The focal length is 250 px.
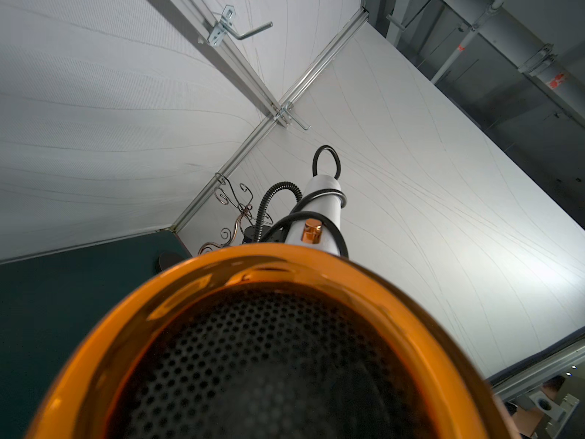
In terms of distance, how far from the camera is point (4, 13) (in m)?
0.21

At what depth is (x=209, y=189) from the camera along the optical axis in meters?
0.90

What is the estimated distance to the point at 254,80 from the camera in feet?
1.69

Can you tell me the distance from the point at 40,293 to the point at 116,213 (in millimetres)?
225

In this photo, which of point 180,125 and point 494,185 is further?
point 494,185

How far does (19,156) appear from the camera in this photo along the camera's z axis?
12.69 inches

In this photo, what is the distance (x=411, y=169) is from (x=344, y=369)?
81.8 cm

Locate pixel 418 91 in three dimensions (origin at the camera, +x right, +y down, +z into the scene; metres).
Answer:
(0.364, -0.355, 0.765)

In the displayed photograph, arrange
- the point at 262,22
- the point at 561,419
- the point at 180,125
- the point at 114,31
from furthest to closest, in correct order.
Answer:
1. the point at 561,419
2. the point at 180,125
3. the point at 262,22
4. the point at 114,31

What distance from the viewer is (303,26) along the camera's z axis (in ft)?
1.95

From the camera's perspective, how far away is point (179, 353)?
0.214 ft

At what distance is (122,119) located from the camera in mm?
410

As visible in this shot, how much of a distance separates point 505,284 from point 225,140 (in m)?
0.89

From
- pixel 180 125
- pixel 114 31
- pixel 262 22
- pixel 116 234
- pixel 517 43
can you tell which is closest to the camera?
pixel 114 31

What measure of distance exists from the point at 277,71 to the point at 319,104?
0.697 feet

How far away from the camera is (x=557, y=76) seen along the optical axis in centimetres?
192.6

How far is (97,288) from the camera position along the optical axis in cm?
54.2

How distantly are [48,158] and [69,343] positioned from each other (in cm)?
32.4

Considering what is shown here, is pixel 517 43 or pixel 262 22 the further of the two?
pixel 517 43

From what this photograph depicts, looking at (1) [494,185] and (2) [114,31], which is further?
(1) [494,185]

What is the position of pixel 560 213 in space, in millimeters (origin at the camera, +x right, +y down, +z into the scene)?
(695, -16, 731)

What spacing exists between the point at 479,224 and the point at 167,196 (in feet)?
3.04

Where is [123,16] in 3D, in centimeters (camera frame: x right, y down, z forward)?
(-22.0, -24.7, 29.3)
